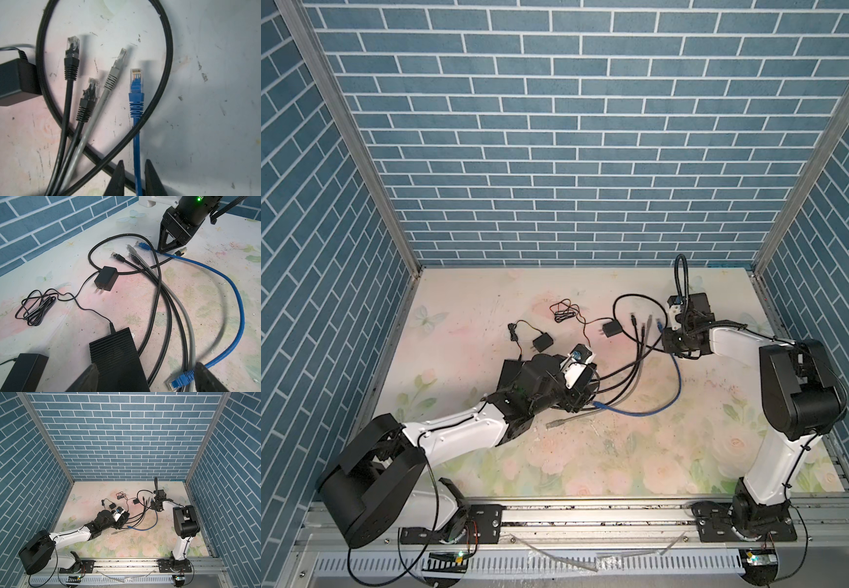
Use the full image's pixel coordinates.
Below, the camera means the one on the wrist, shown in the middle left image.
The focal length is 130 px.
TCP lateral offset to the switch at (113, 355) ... left 4.4 cm
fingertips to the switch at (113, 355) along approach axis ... 6.8 cm
